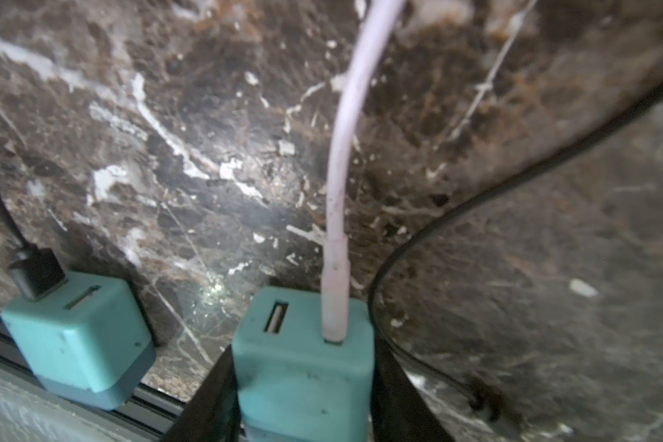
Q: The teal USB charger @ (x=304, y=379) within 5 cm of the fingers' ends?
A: Yes
